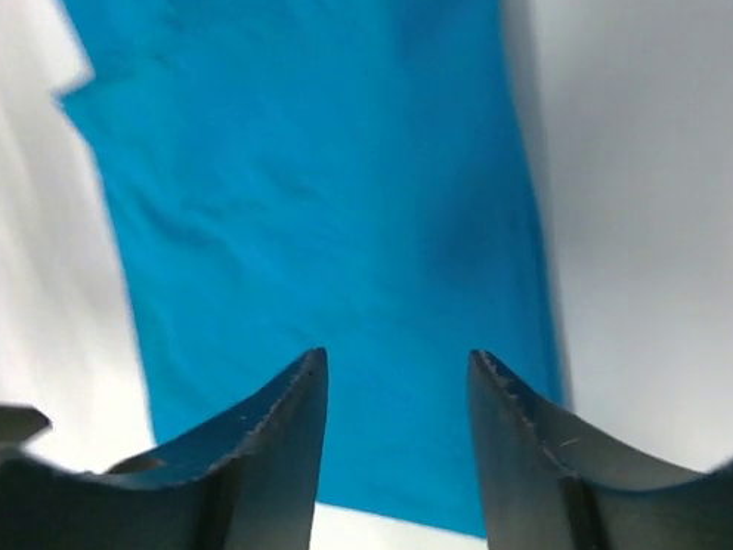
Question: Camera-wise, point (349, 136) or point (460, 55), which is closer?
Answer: It looks like point (460, 55) is nearer.

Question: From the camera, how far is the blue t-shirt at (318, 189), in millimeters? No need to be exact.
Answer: About 237 millimetres from the camera.

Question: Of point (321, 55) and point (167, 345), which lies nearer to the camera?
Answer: Point (321, 55), it seems.

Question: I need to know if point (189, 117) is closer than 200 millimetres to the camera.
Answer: Nope

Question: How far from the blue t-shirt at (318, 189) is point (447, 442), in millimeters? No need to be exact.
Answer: 119 millimetres

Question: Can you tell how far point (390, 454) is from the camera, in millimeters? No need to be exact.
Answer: Around 258 millimetres.

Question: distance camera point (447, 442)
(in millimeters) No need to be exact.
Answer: Estimated at 238 millimetres.

